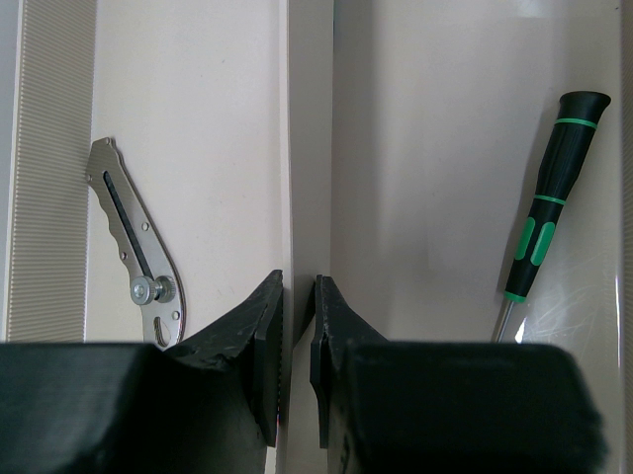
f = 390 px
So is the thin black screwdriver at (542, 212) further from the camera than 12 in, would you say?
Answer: No.
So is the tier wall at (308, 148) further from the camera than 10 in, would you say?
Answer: No.
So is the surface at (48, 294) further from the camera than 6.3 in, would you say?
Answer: Yes.
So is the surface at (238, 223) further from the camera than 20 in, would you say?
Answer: No.
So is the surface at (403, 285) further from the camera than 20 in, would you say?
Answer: No.
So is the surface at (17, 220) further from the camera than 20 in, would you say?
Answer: No.
